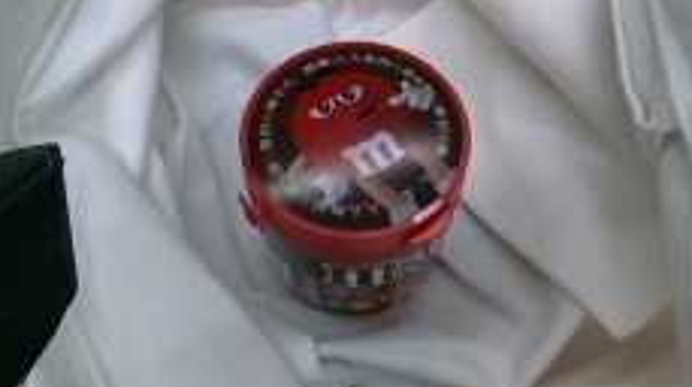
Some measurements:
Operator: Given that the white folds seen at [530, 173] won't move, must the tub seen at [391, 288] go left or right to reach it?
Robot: Right.
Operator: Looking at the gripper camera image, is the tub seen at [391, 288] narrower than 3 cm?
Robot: Nope.
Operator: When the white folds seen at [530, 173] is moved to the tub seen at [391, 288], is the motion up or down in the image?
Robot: Down.
